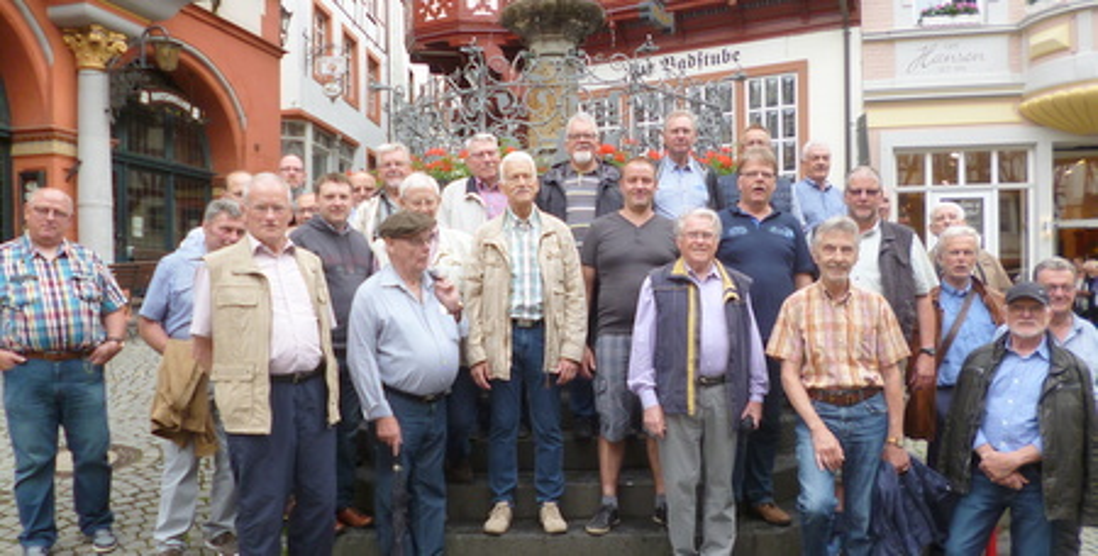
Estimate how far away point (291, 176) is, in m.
6.32
